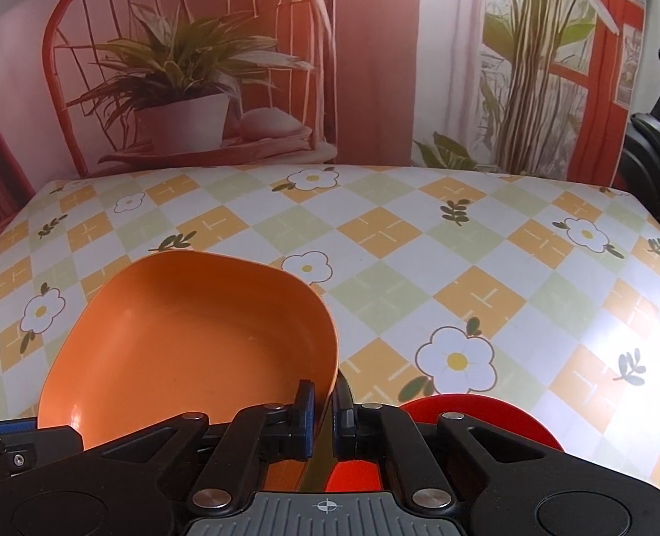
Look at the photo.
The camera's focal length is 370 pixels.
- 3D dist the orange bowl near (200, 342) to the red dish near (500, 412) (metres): 0.151
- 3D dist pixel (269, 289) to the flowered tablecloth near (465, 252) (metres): 0.207
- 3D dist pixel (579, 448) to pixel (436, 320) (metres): 0.141
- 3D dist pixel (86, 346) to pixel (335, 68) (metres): 0.449
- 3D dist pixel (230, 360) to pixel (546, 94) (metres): 0.572
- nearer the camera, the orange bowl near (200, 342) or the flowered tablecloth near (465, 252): orange bowl
